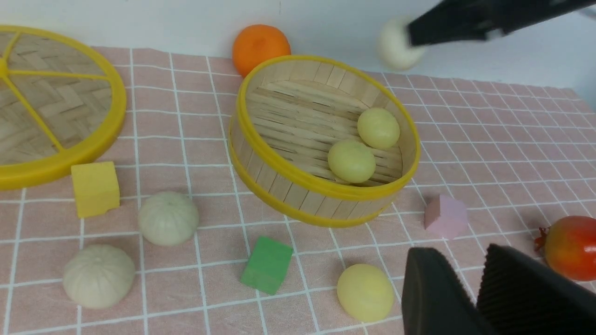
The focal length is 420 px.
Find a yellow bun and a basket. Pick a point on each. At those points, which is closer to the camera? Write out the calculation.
Yellow bun: pixel (350, 157), depth ≈ 44.4 cm
Basket: pixel (305, 96), depth ≈ 52.9 cm
Compare the depths: 44.4 < 52.9
Closer: yellow bun
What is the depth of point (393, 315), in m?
0.418
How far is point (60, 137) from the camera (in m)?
0.392
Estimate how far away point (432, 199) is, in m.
0.537
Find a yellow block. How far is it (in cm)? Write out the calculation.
Position in the image: (96, 186)
Edges: (92, 163), (100, 214)
Span in pixels = √((100 − 92)² + (214 − 163)²) = 52 px
True span ≈ 4.6 cm
Distance from the camera = focal length × true span / span in pixels = 420 × 4.6 / 52 = 37.2 cm
